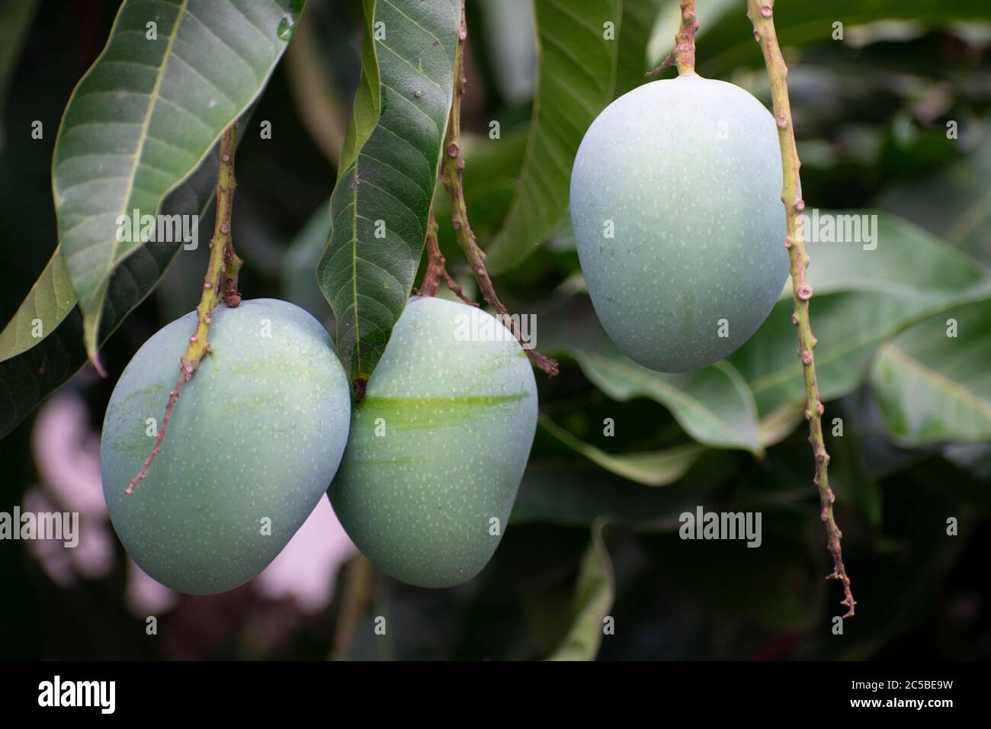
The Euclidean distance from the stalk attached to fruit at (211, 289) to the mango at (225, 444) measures 5 cm.
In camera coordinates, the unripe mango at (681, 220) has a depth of 47 cm.
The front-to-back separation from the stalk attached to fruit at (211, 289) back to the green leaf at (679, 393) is 26 cm.
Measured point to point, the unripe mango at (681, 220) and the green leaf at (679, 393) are 28 cm apart.
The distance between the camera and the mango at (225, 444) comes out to 49 cm.
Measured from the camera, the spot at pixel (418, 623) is 94 cm away.
